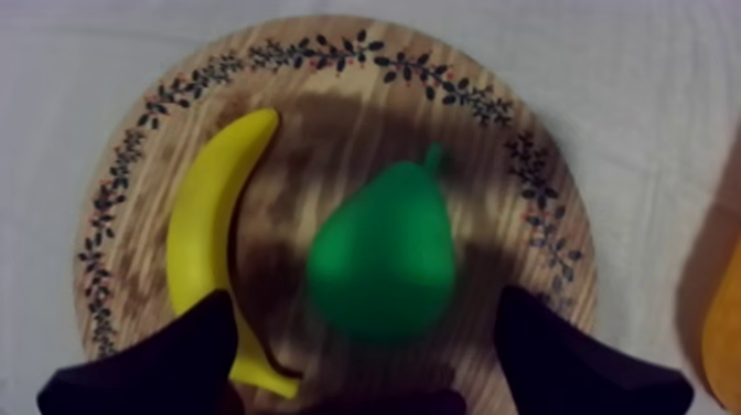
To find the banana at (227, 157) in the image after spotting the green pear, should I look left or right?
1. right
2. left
2
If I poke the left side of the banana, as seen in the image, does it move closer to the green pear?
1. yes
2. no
1
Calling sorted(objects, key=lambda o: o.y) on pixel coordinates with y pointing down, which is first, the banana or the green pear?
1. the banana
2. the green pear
1
